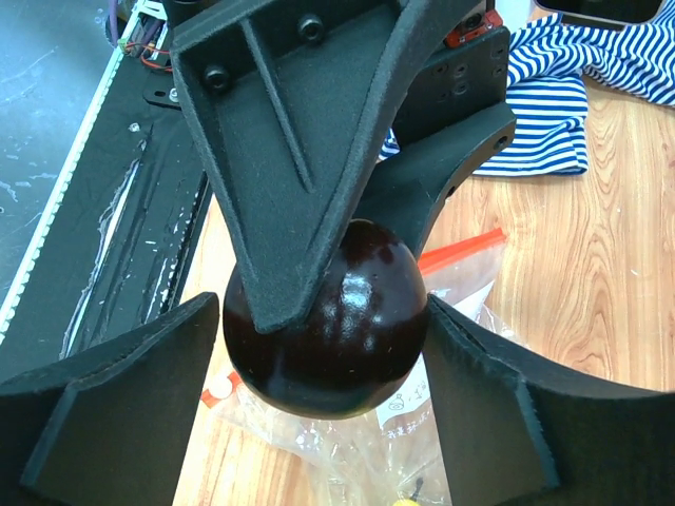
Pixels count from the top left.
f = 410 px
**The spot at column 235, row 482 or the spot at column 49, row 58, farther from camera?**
The spot at column 49, row 58

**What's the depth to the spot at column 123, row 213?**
~14.6 in

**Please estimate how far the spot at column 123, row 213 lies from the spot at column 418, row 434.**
~12.6 in

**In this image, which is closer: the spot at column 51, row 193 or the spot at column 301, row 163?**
The spot at column 301, row 163

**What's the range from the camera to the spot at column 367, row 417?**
~13.1 in

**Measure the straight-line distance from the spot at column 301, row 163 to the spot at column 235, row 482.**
~11.8 in

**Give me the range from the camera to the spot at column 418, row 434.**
~13.1 in

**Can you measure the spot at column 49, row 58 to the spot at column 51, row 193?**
~6.0 in

